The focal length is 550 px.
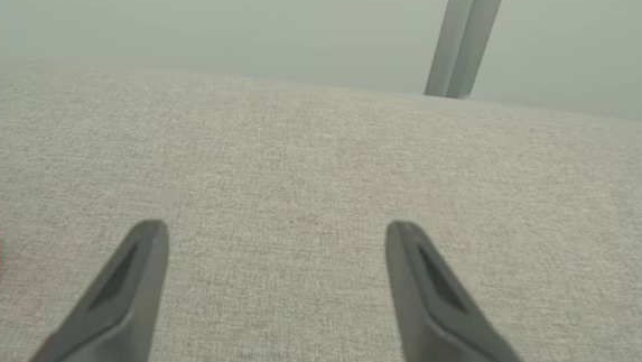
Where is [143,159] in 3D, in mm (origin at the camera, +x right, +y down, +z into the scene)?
(-98, -12, 297)

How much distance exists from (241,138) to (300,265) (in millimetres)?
115

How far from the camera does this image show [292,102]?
1.268 feet

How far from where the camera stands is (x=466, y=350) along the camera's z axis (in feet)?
0.265

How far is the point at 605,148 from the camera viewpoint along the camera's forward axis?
0.379 meters

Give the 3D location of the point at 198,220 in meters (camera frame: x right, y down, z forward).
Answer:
(-0.059, 0.019, 0.259)

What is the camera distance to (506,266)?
264 mm

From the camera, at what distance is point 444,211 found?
292 millimetres

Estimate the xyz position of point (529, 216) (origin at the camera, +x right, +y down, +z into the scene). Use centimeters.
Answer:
(10.9, 1.9, 29.9)

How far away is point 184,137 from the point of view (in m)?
0.322

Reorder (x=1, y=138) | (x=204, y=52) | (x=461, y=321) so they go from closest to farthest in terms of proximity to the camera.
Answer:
(x=461, y=321) → (x=1, y=138) → (x=204, y=52)

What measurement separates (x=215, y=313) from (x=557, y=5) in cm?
67.0

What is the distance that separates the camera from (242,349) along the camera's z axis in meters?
0.202

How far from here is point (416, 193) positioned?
30.3 cm

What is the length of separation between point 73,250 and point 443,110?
28.0 cm

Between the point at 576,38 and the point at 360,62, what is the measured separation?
28.0 centimetres

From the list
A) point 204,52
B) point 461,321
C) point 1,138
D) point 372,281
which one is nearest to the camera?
point 461,321

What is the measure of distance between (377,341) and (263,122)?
0.583ft

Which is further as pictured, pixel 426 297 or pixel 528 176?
pixel 528 176

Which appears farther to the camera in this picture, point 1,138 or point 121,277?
point 1,138

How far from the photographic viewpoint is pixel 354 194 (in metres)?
0.295

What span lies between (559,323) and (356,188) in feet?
0.380

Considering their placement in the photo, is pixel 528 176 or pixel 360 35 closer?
pixel 528 176
